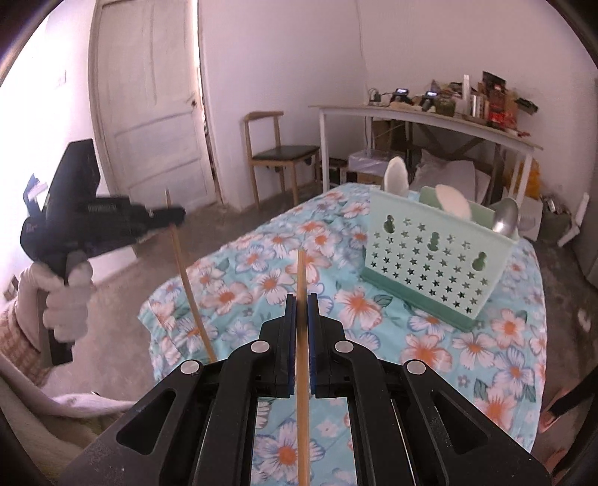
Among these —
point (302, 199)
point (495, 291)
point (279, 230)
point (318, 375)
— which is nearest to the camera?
point (318, 375)

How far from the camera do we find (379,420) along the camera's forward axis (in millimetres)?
43

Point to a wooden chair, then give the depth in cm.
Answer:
(279, 157), 129.2 cm

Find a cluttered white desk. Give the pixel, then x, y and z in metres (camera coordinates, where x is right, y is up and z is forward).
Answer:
(430, 116), at (0.503, 0.520, 0.713)

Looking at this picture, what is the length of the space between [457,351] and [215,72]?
1.704 m

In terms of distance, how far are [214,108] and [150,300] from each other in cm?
137.6

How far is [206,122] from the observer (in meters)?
1.351

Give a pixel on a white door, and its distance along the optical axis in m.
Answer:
(150, 101), 1.023 m

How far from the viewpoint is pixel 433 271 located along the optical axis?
0.234 metres

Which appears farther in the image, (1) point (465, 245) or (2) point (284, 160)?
(2) point (284, 160)

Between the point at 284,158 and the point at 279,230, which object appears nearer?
the point at 279,230

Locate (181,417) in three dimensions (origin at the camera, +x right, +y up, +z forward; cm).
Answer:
(-3.3, -4.6, 4.2)

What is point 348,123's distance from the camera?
2007 mm

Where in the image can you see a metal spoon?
(505, 221)

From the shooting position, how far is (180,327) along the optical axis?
25.8 cm

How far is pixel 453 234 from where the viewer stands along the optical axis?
19.7cm

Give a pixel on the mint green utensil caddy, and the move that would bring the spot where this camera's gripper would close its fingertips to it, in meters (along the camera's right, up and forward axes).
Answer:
(430, 262), offset (0.141, 0.018, 0.103)

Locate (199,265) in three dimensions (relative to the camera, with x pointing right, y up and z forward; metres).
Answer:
(-0.180, -0.033, 0.362)

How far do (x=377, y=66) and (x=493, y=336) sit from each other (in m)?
2.481

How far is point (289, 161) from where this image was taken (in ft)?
4.111

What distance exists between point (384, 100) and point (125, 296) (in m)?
2.072

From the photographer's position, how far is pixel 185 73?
1.092m
